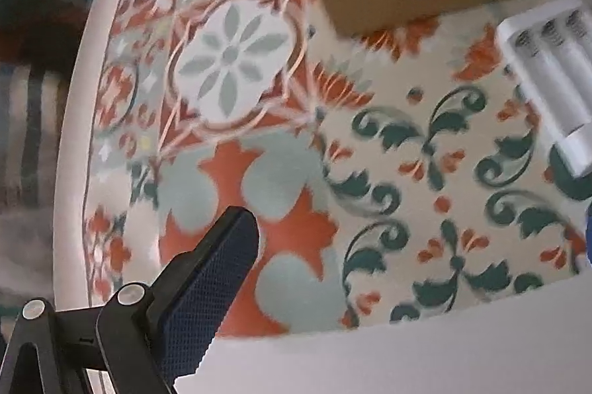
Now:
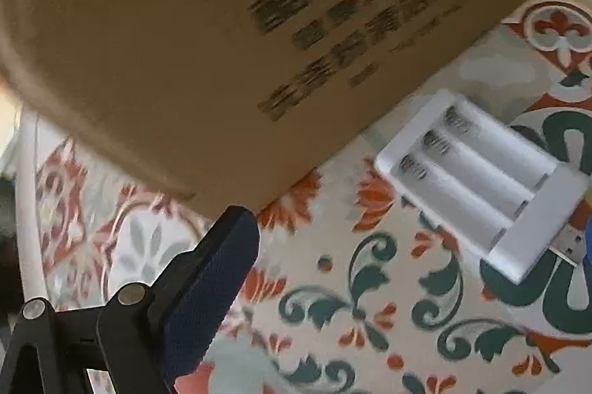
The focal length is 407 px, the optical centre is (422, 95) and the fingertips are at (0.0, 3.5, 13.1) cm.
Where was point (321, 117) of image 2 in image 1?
out of view
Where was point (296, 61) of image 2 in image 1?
out of view
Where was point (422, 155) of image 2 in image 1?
[539, 37]
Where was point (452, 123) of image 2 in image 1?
[571, 24]
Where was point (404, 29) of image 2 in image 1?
out of view
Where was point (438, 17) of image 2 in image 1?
out of view
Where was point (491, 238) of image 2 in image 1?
[572, 127]
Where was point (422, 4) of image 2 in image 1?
out of view
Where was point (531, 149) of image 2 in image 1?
out of view
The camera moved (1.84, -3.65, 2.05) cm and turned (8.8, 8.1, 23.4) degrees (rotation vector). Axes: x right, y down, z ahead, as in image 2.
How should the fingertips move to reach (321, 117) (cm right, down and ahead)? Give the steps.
Same point in image 1: out of view, so can't triangulate
Depth by eye ≈ 15.4 cm
Right of the camera = (x - centre x) × depth / focal length = (321 - 422) × 15.4 / 407 = -3.8 cm
Down from the camera = (y - centre y) × depth / focal length = (117 - 95) × 15.4 / 407 = 0.8 cm
Offset = (right, down, depth) - fingertips = (-3.8, 0.8, 15.4) - (0.0, 3.5, 13.1) = (-3.8, -2.7, 2.3) cm
If I closed now, would that point be between the fingertips? no
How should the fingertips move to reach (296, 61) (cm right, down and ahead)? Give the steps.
Same point in image 1: out of view, so can't triangulate
Depth by eye ≈ 12.6 cm
Right of the camera = (x - centre x) × depth / focal length = (296 - 422) × 12.6 / 407 = -3.9 cm
Down from the camera = (y - centre y) × depth / focal length = (61 - 95) × 12.6 / 407 = -1.1 cm
Offset = (right, down, depth) - fingertips = (-3.9, -1.1, 12.6) - (0.0, 3.5, 13.1) = (-3.9, -4.6, -0.5) cm
If I closed now, would that point be between the fingertips? no
